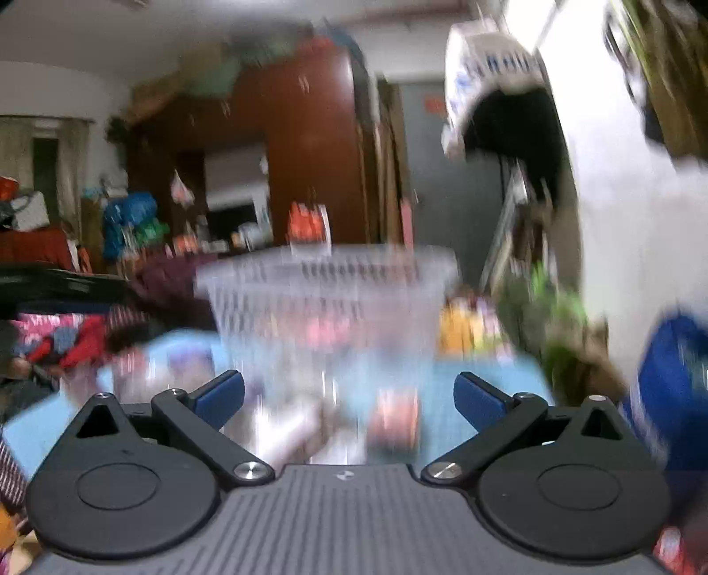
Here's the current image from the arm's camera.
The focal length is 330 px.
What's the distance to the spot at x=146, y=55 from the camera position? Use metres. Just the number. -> 2.50
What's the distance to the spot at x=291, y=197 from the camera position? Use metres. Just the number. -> 2.55
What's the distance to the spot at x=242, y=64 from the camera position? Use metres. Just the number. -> 2.36
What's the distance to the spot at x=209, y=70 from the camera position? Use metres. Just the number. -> 2.44
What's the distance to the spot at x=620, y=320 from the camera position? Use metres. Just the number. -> 0.66
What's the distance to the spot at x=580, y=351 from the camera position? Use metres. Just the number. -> 0.64
